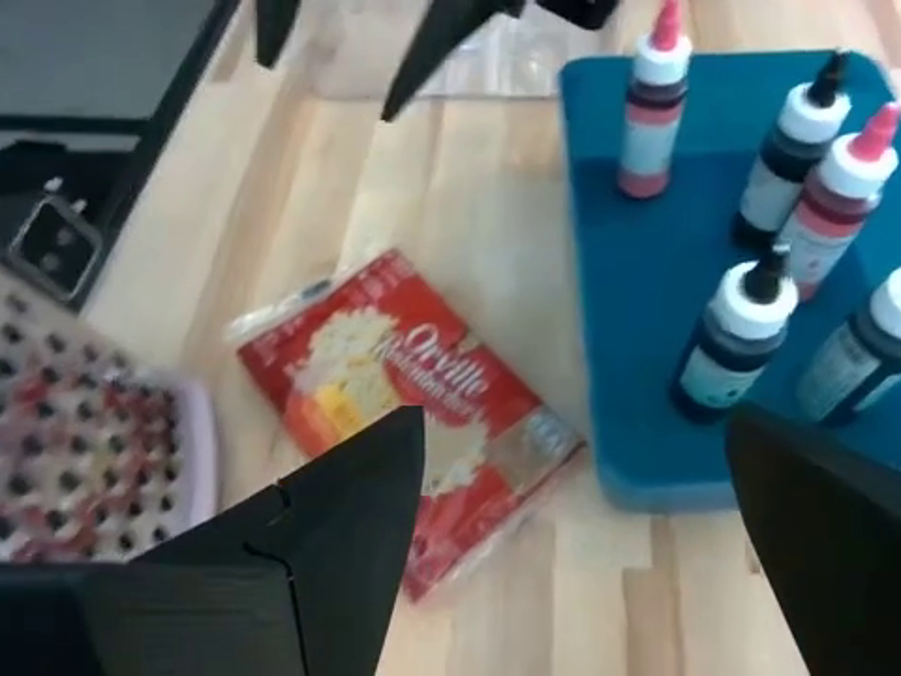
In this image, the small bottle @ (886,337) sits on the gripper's right.
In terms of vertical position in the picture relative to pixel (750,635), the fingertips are further up.
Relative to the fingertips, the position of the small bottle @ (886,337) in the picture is higher.
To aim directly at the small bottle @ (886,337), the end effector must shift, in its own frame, down.
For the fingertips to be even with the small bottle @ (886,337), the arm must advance 12.4 centimetres.
